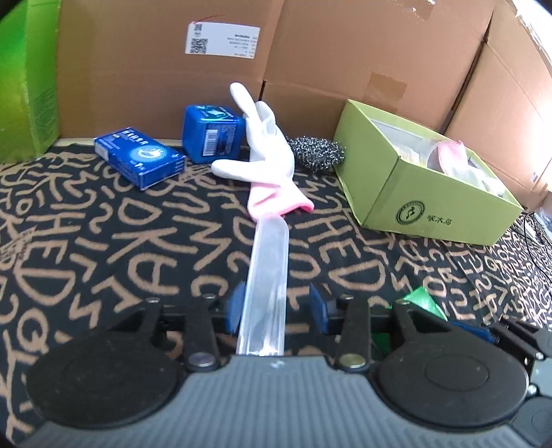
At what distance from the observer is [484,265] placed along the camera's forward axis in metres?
0.278

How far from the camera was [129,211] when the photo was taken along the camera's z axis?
0.195m

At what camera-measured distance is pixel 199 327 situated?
7.7 centimetres

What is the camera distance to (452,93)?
0.330m

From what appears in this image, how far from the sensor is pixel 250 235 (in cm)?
21.4

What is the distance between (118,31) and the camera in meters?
0.187

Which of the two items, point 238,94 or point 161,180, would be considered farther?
point 238,94

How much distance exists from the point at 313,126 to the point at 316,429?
1.162ft

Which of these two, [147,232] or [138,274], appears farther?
[147,232]

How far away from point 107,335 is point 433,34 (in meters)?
0.467

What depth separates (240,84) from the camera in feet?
0.845

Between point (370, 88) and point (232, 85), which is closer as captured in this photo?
point (232, 85)

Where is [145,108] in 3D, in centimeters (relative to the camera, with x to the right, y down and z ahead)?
(-16.6, -14.6, 26.8)

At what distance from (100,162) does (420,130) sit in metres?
0.441

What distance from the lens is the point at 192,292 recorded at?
16.1 centimetres

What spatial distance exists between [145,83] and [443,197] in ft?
1.185

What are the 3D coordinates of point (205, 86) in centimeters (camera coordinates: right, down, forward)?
(-8.7, -16.7, 27.0)

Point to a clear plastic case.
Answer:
[267,276]
